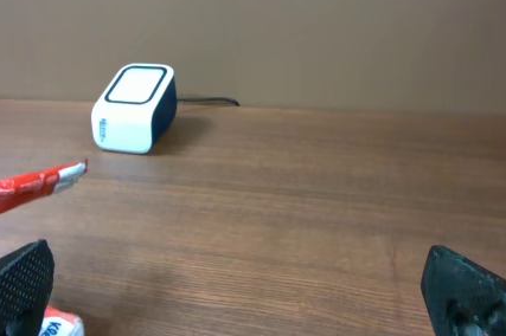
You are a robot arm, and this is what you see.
I'm about to grab the white barcode scanner seen at column 135, row 107. How wide is it?
A) 0.112 metres B) 0.055 metres C) 0.227 metres
A)
